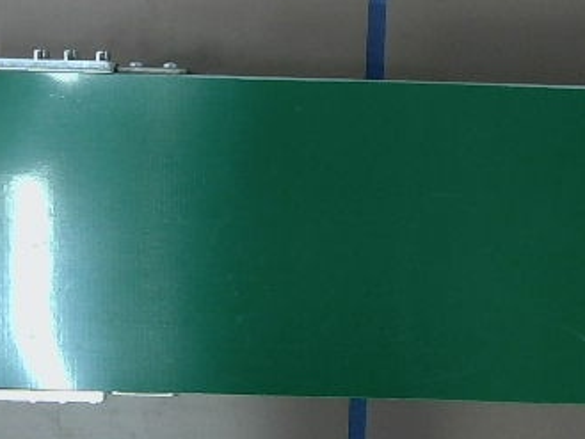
Estimate how far from the lens pixel [2, 96] is. Report lengths in centimetres. Answer: 36.4
Pixel [2, 96] and pixel [484, 338]: distance? Report lengths in centimetres. Answer: 25.3
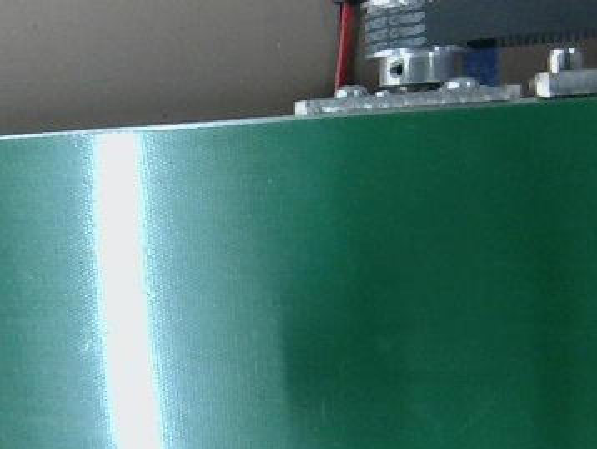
Estimate how far from the lens pixel [95, 398] is. Report lengths in centimetres. Answer: 20.1
Pixel [117, 105] and pixel [95, 398]: distance? Report lengths in centimetres. Answer: 10.4
